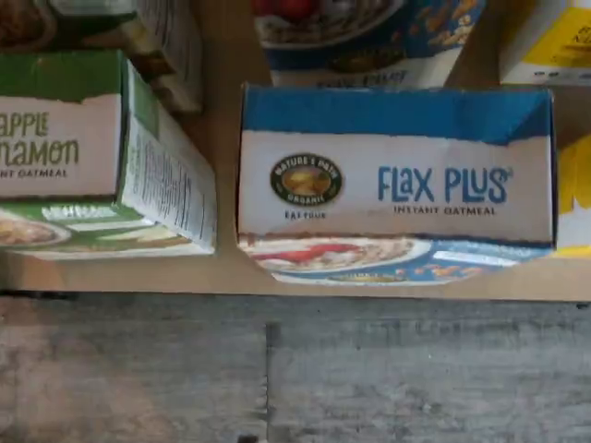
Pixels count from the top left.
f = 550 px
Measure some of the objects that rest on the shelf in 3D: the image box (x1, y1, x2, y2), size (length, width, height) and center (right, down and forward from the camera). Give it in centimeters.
1. blue oatmeal box: [237, 87, 557, 285], [12.1, 7.6, 20.3], [4.4, -0.3, 31.8] cm

